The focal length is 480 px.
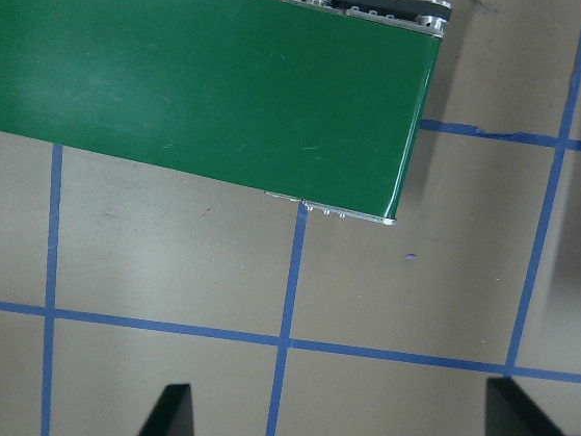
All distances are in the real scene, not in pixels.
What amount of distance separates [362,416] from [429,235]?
0.697ft

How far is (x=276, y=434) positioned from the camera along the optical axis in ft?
1.755

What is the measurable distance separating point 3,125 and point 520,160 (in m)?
0.471

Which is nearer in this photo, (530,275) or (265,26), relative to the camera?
(265,26)

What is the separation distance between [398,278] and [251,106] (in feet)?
0.767

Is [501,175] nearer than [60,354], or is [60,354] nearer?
[501,175]

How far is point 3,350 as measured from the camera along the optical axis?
1.711ft

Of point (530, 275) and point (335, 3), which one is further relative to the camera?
point (530, 275)

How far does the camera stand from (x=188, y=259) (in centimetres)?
49.8

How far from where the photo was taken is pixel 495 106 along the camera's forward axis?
1.513 feet

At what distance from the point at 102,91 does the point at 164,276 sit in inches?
7.71

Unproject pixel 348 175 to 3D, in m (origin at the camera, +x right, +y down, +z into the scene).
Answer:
(0.049, -0.036, 0.406)

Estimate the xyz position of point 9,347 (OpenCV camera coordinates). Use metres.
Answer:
(-0.299, 0.137, 0.521)

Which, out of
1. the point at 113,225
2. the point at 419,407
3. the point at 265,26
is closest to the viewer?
the point at 265,26

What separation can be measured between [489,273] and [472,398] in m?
0.141

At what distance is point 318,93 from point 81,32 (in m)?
0.197

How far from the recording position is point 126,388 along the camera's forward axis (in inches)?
20.76

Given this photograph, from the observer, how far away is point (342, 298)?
1.650ft

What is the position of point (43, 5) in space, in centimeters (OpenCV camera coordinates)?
(-19.8, -17.0, 38.7)

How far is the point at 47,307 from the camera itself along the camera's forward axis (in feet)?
1.676

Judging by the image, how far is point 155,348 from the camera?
20.38 inches

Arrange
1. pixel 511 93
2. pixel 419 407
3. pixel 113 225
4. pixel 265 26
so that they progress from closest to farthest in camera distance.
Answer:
pixel 265 26
pixel 511 93
pixel 113 225
pixel 419 407

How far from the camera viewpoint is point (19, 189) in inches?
19.17
